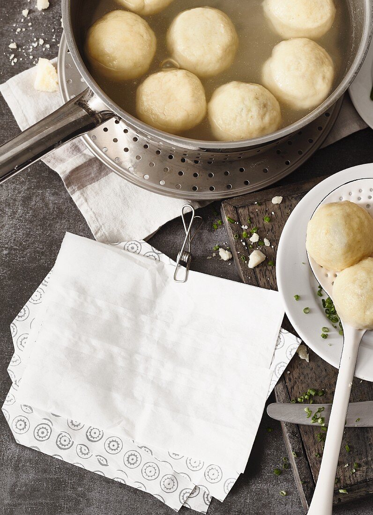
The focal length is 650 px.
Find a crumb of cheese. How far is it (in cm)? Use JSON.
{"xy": [46, 76], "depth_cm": 57.0}
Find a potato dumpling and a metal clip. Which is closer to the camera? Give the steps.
Potato dumpling: pixel (242, 112), depth ≈ 49.5 cm
Metal clip: pixel (187, 242), depth ≈ 57.9 cm
Compare the depths: 49.5 < 57.9
Closer to the camera: potato dumpling
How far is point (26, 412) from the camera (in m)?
0.562
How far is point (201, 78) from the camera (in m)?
0.519
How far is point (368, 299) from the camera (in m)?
0.493
